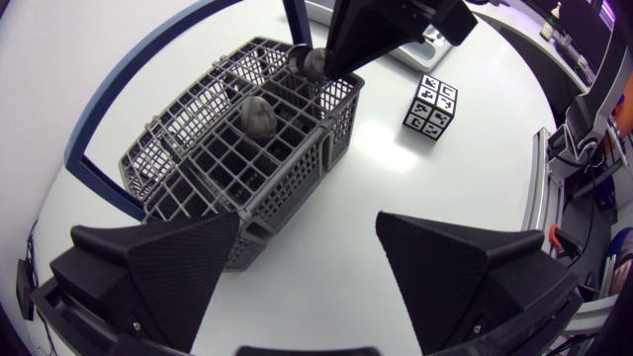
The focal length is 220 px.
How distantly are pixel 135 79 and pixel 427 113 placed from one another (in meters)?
0.64

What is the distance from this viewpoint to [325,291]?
0.22 meters

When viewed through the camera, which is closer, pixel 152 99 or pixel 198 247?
pixel 198 247

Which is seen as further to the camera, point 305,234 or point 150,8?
point 150,8

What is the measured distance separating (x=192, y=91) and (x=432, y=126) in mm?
302

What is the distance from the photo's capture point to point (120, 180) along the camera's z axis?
29.7 cm

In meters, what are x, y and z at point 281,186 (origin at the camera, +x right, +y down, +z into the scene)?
(-0.020, 0.019, 0.171)

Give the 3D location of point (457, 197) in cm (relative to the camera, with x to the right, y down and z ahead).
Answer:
(20.2, 4.8, 25.1)

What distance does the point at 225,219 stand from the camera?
0.289 feet

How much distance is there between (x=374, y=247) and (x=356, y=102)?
0.528ft

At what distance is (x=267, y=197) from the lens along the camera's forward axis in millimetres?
162

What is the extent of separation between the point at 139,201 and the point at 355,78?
0.21 meters

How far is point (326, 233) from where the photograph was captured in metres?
0.25

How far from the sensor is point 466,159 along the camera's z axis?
10.78 inches

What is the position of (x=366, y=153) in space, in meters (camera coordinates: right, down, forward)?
(0.078, -0.010, 0.289)

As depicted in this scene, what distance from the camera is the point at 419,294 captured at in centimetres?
6.5

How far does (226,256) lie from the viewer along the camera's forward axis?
0.09m

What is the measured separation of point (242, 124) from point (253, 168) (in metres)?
0.03

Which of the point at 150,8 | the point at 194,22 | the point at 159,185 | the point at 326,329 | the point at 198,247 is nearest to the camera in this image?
the point at 198,247

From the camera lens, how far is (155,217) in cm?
14.4

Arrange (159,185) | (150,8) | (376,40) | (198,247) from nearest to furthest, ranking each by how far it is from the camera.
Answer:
1. (198,247)
2. (376,40)
3. (159,185)
4. (150,8)

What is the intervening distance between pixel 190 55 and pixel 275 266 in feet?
1.57

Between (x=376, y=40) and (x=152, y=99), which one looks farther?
(x=152, y=99)
